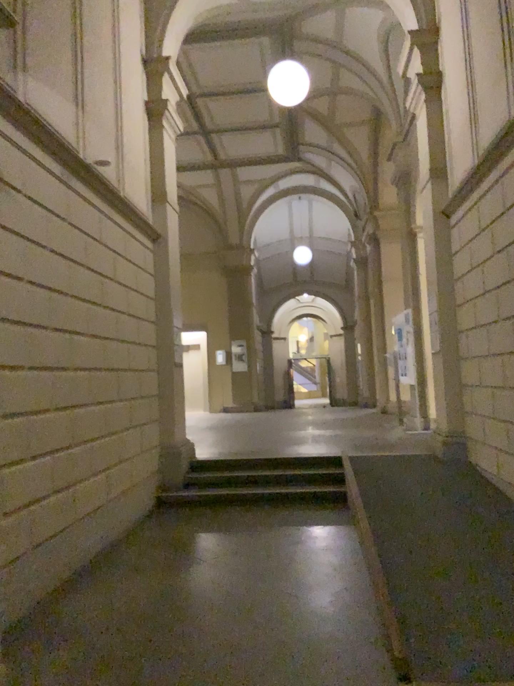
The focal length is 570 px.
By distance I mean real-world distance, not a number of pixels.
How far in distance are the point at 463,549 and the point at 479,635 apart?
996 mm

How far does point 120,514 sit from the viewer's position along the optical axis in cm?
499

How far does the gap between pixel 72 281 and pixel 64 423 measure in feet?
3.42

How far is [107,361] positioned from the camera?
16.0 ft

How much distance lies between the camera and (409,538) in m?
3.89

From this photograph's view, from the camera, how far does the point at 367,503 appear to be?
4746mm

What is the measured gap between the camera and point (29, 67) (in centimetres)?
391

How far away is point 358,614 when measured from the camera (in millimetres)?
3139

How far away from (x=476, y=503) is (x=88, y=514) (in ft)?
9.82

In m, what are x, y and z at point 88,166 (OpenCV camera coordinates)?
(-1.39, -1.40, 4.73)

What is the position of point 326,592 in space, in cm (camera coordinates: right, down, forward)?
(43, 154, 344)

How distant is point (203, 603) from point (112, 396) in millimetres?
2150

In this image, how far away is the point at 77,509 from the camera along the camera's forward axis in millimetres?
4184

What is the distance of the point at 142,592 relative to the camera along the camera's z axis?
356 centimetres

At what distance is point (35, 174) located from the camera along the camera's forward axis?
3742 millimetres

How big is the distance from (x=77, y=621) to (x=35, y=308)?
1.88 meters

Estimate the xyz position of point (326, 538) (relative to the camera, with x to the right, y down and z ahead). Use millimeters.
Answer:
(552, 1583, 4461)
